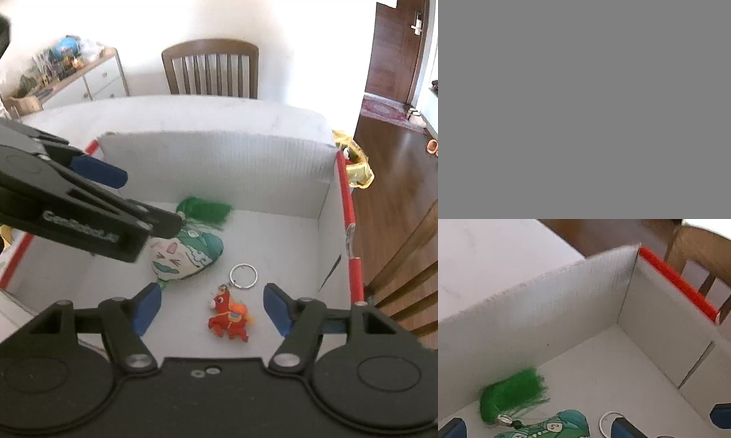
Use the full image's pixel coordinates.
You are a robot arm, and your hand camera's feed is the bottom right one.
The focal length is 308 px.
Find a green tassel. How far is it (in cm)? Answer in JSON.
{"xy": [512, 393], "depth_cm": 26.1}
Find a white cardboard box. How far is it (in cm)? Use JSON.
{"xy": [477, 340], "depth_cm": 21.7}
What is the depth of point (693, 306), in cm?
21.8
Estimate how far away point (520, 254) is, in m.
0.40
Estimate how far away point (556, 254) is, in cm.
40.0
